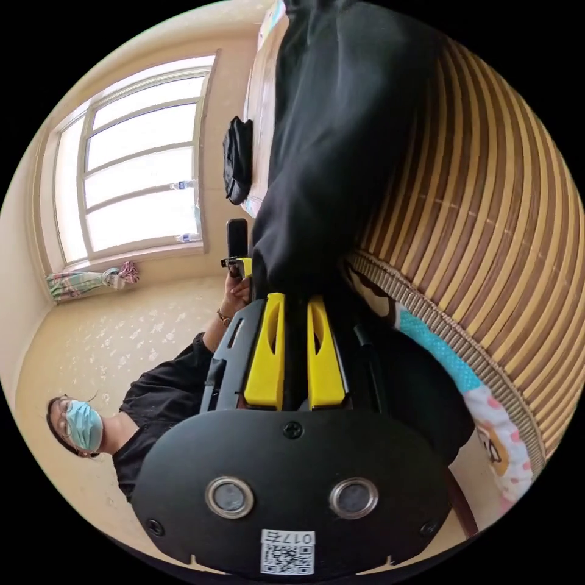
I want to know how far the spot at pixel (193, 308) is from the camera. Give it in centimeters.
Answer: 107.7 cm from the camera.
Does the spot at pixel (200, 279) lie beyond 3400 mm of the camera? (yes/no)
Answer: No
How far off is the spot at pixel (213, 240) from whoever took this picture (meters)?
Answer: Roughly 1.237 m from the viewpoint.
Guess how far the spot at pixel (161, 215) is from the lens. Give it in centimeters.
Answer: About 107.7 cm.
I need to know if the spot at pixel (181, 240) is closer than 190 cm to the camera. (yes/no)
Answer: Yes
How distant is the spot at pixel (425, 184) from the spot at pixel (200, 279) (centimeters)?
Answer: Roughly 158.3 cm in a straight line.
